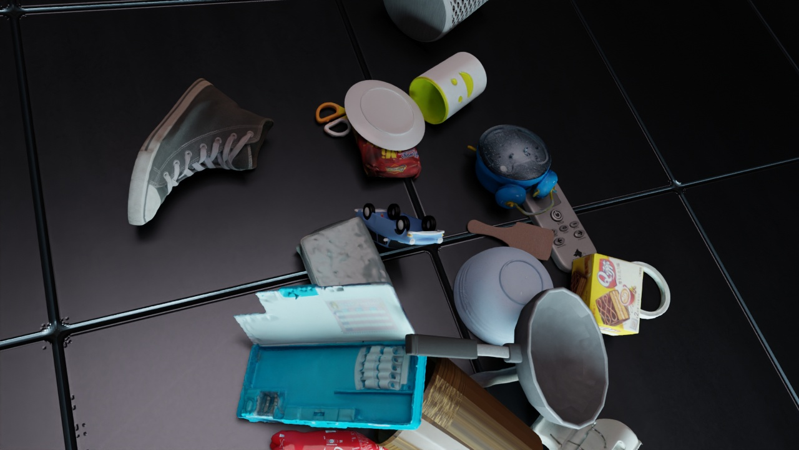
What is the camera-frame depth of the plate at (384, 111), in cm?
88.1
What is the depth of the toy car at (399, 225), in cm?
78.4
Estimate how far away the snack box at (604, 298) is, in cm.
85.3
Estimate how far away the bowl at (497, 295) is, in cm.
81.8
